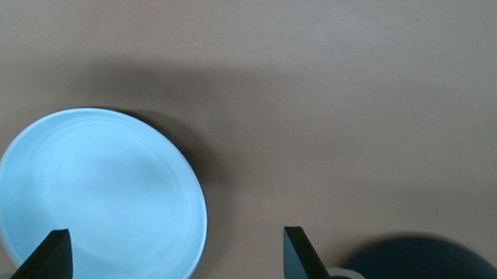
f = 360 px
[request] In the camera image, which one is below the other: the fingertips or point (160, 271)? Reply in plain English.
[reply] Point (160, 271) appears below the fingertips in the camera image.
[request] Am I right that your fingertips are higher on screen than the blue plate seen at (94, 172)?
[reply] No.
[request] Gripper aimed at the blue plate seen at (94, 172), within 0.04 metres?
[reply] no
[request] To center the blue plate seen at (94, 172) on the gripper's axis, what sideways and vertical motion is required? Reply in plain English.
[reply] Aligning the claw with the blue plate seen at (94, 172) in the tool frame takes 0.089 metres to the left and 0.026 metres down.
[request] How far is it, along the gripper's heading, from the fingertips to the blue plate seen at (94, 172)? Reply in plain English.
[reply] In the pointing direction, the distance still to close between the jaws and the blue plate seen at (94, 172) is 0.177 metres.
